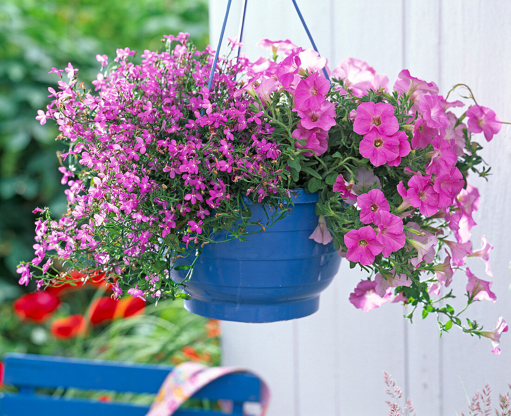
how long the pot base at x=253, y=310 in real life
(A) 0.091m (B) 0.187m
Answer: B
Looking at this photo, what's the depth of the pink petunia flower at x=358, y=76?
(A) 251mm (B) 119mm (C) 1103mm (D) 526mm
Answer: C
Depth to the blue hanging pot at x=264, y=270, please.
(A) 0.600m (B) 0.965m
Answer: B
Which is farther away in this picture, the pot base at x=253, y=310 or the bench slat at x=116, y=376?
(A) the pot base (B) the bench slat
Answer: B
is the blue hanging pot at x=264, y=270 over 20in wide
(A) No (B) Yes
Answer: A
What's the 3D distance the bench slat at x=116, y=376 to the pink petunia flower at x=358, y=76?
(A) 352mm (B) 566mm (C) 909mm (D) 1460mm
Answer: C
